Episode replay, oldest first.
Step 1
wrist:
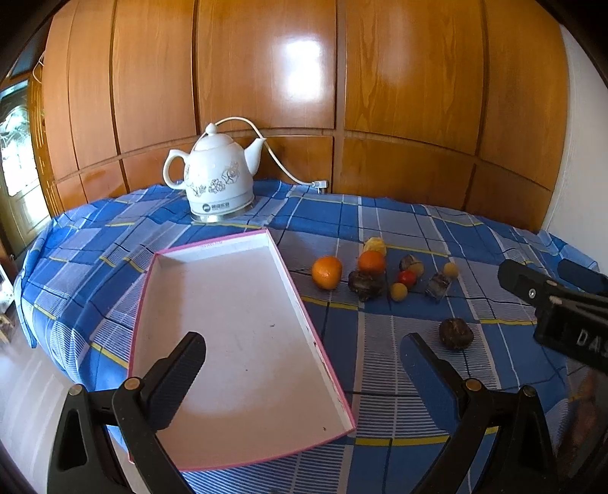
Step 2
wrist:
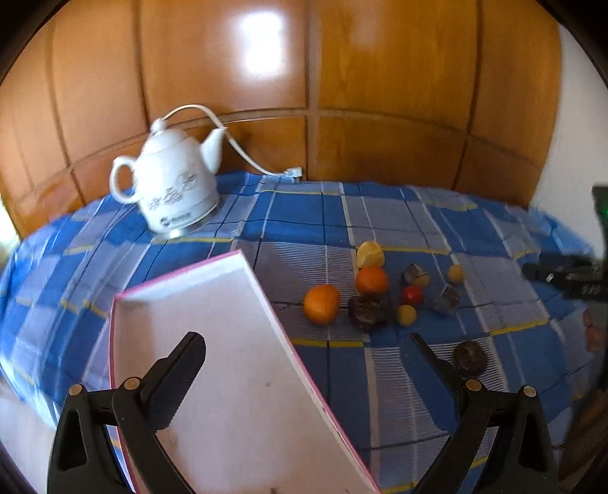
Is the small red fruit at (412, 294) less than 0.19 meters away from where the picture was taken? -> No.
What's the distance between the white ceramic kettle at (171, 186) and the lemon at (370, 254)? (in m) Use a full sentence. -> The real-world distance between the white ceramic kettle at (171, 186) and the lemon at (370, 254) is approximately 0.311 meters.
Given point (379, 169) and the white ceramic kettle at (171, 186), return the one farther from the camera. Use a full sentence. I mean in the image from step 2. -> Of point (379, 169) and the white ceramic kettle at (171, 186), the one with the larger depth is point (379, 169).
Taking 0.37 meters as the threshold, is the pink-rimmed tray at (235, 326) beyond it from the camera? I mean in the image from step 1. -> No.
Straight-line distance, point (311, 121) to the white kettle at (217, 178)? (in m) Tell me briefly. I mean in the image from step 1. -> Straight-line distance, point (311, 121) to the white kettle at (217, 178): 0.277 meters.
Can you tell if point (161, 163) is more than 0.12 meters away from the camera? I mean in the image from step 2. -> Yes.
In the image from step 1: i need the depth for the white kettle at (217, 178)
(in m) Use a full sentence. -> The camera sees the white kettle at (217, 178) at a depth of 0.406 meters.
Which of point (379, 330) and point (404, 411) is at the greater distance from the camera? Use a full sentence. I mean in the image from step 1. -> Between point (379, 330) and point (404, 411), the object deeper in the scene is point (379, 330).
